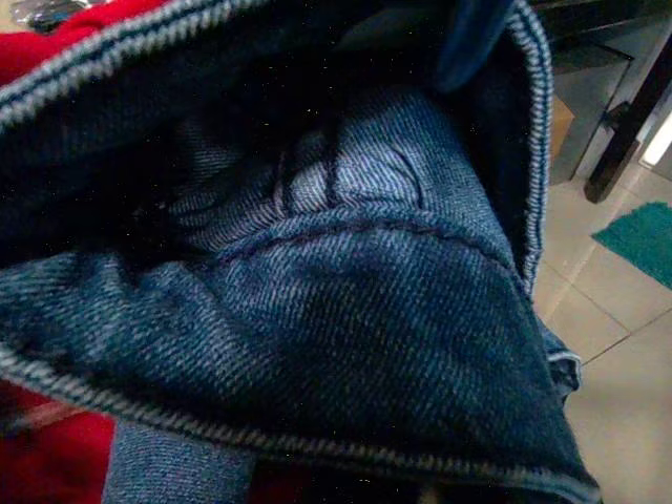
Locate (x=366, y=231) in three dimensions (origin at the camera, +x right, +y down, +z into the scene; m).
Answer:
(0.004, -0.003, 0.060)

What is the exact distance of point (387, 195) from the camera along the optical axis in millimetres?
62

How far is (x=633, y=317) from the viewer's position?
0.975 meters

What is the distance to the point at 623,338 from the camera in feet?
3.091

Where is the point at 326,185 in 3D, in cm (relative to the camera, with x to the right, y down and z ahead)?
(-0.2, -1.0, 6.5)

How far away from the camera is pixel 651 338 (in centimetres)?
94.2

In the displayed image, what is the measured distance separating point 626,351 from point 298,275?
1.094m

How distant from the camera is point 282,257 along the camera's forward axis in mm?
63

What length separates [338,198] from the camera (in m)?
0.063

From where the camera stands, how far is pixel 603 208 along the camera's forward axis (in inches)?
47.62

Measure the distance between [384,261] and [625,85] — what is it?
4.426 feet

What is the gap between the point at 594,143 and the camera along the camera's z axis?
1.216m

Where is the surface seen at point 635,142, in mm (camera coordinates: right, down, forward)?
(792, -289, 1123)

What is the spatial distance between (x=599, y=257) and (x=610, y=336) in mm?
234

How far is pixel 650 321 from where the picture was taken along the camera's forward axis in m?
0.968
